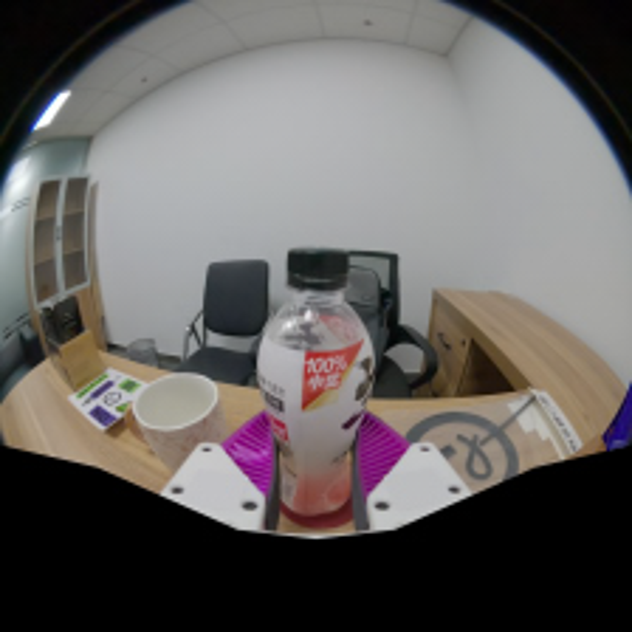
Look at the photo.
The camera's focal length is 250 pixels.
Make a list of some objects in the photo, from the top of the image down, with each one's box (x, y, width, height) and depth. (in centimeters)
black office chair: [344, 251, 93, 147], 87.2 cm
black office chair: [178, 260, 90, 127], 121.4 cm
black backpack: [344, 265, 48, 107], 87.8 cm
white ceramic cup: [133, 372, 96, 99], 22.1 cm

